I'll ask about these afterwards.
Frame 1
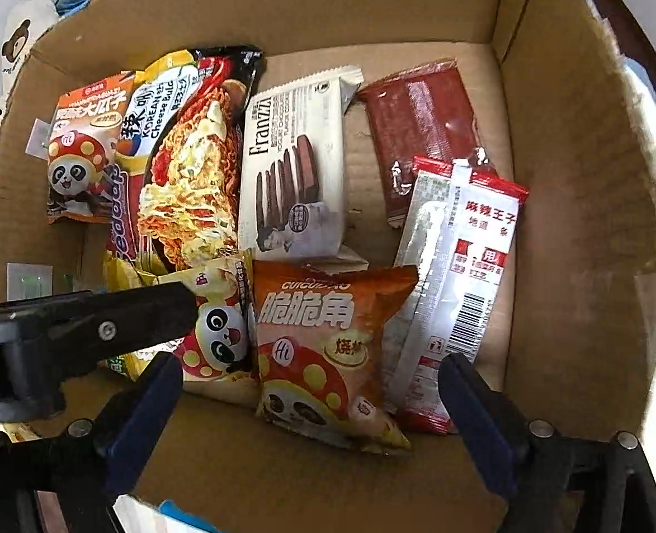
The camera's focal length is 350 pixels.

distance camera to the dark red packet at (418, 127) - 16.9 centimeters
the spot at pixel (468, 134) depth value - 16.2 centimeters
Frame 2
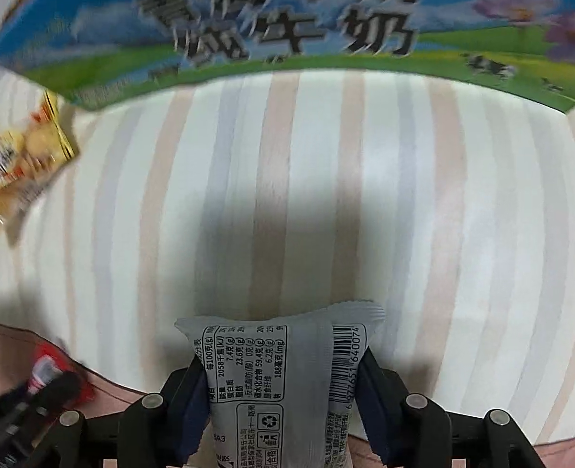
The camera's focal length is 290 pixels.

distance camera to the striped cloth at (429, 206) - 13.3 centimeters
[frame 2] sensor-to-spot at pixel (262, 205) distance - 15.1 centimeters
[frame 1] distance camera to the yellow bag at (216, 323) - 16.8 centimeters
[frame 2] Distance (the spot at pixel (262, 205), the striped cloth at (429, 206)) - 8.4 centimeters
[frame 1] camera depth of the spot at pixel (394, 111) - 17.3 centimeters
